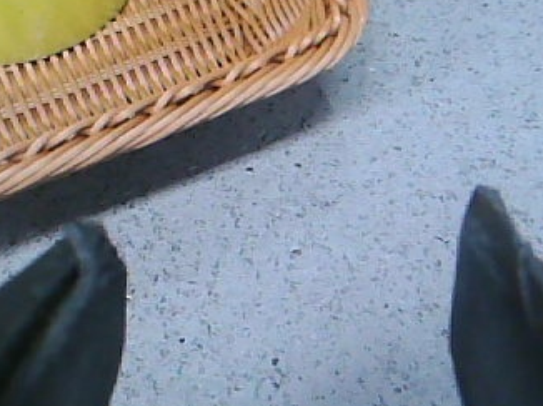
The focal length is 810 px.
<question>What depth does the camera see the spot at pixel <532, 217> at (cm)?</question>
<answer>About 31.7 centimetres.</answer>
<question>Between the spot at pixel <328, 228> and the spot at pixel <159, 108>, how far is it (cm)?</question>
<answer>About 8.8 centimetres.</answer>
<question>Which is farther from the spot the photo was taken from, the spot at pixel <222, 198> or the spot at pixel <159, 108>?</question>
<answer>The spot at pixel <222, 198>.</answer>
<question>Which of the spot at pixel <462, 285> or the spot at pixel <328, 228> is the shorter distance from the camera?</question>
<answer>The spot at pixel <462, 285>.</answer>
